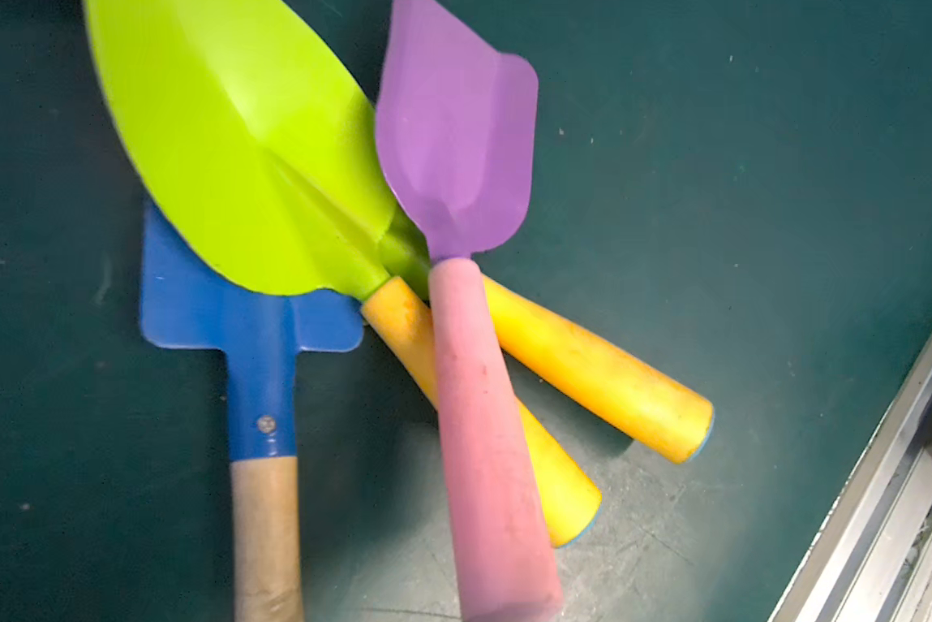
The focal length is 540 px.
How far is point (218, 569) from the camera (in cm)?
15.8
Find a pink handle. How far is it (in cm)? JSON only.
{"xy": [506, 568], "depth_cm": 12.1}
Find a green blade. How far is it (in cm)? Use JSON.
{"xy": [242, 111], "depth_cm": 15.6}
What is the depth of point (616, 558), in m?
0.208
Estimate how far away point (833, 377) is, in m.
0.269
